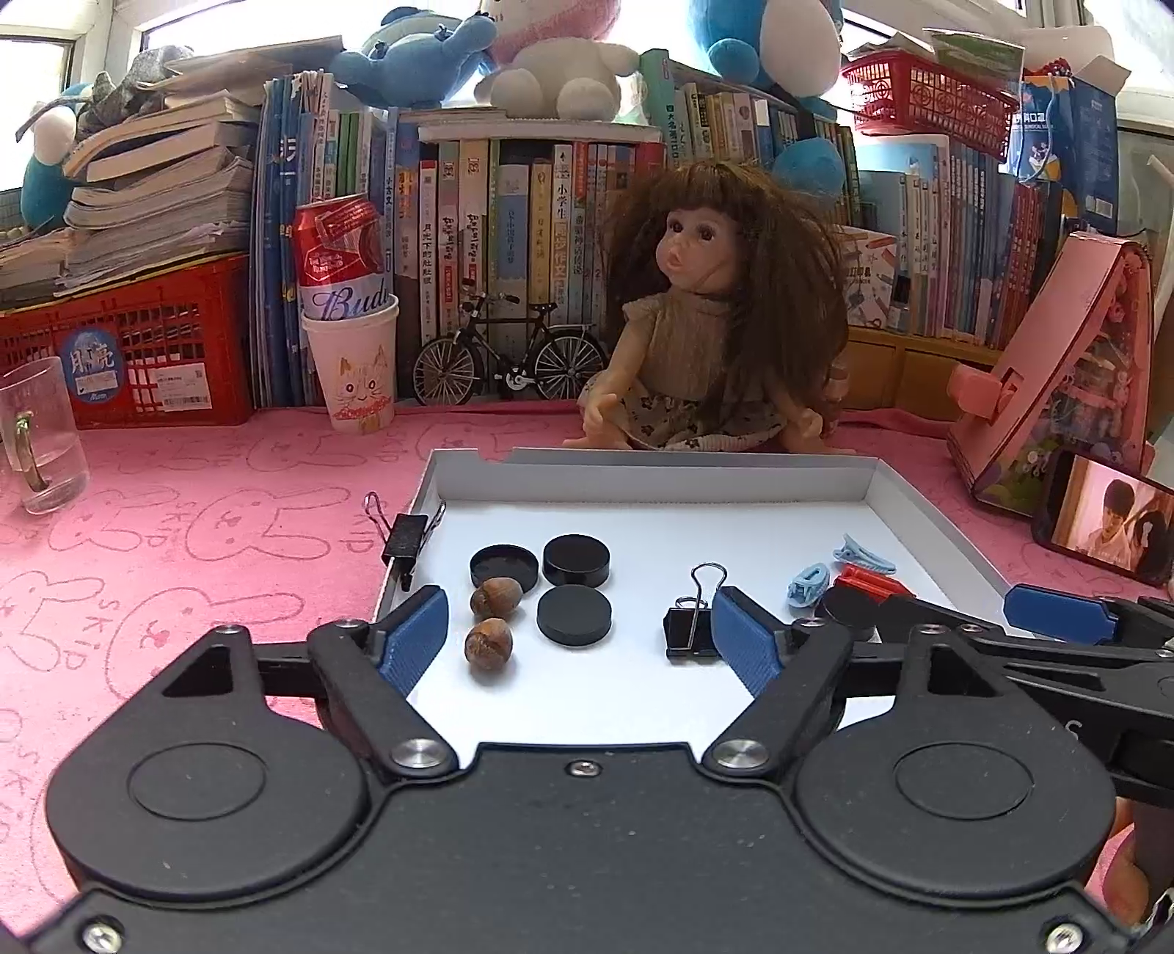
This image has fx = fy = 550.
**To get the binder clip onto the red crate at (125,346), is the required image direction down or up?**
Up.

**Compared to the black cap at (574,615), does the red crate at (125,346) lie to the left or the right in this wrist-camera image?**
Left.

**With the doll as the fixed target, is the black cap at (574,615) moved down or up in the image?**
Up.

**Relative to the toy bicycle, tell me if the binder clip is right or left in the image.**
Right.

